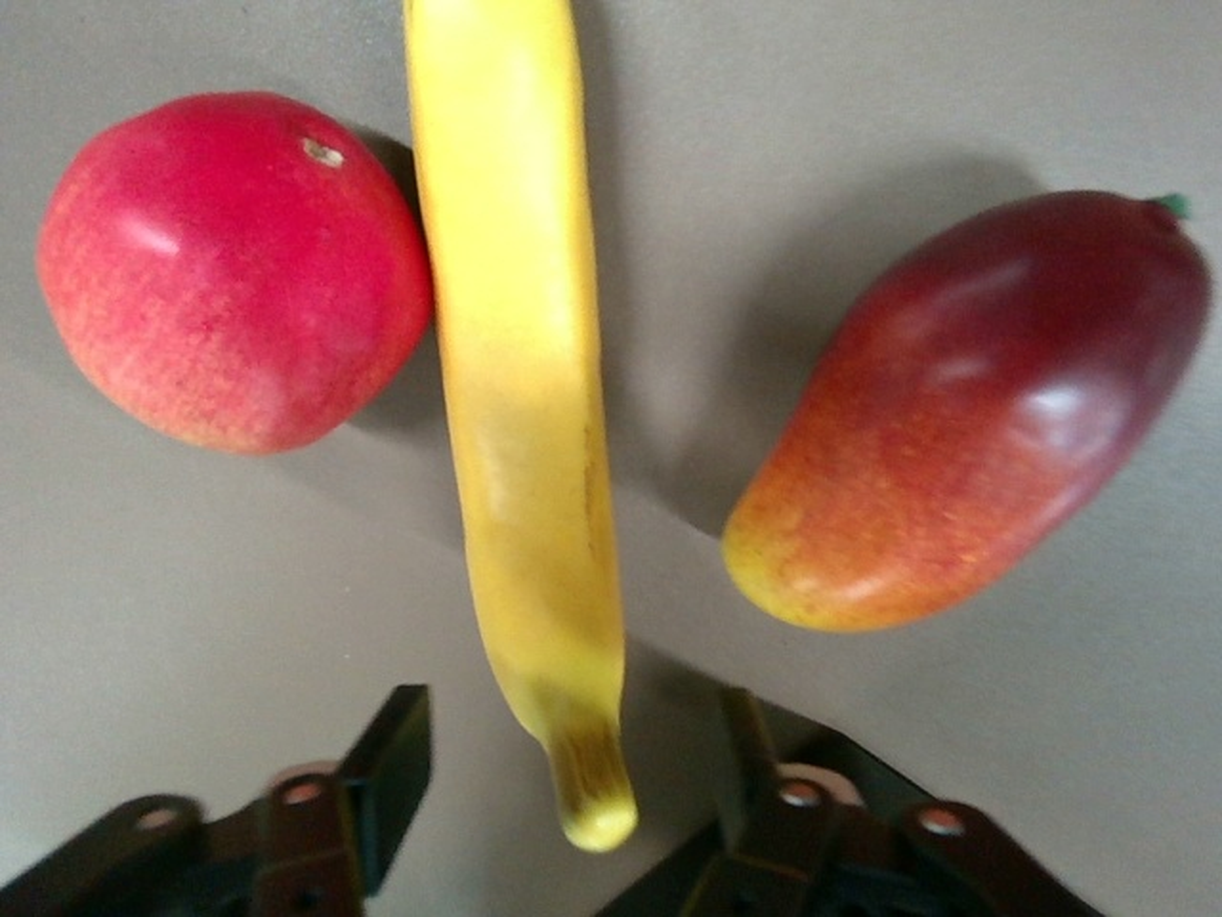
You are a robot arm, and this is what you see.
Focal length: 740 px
Input: Which horizontal direction in the frame leads the pinkish-red round fruit at <230, 268> to the banana?
Output: Right
Input: Is the pinkish-red round fruit at <230, 268> too wide for a parallel gripper with a 14 cm stroke? Yes or no?
Output: No
Input: For moving the pinkish-red round fruit at <230, 268> to the banana, state the direction in the image: up or down.
Output: Down
